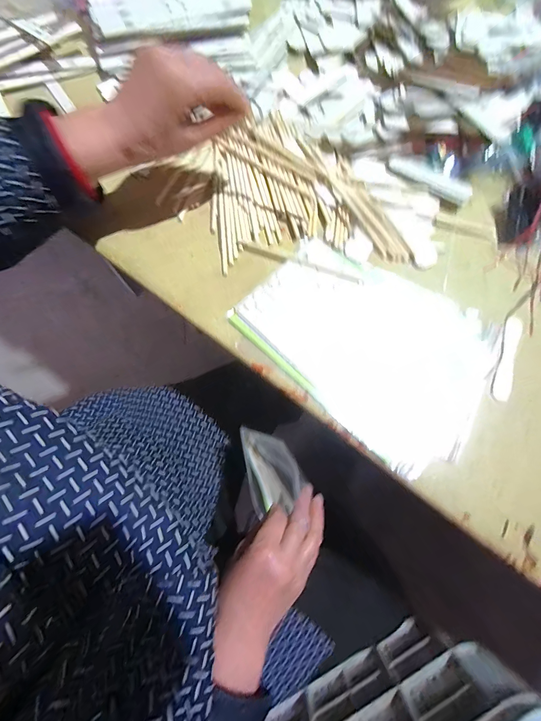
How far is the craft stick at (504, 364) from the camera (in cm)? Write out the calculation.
Opposite edges: (514, 316), (498, 401)
Real size ≈ 9.1 cm
Apparent size = √((514 − 498)² + (401 − 316)²) = 86 px
Focal length ≈ 310 px
Distance = focal length × real size / apparent size = 310 × 9.1 / 86 = 32.8 cm
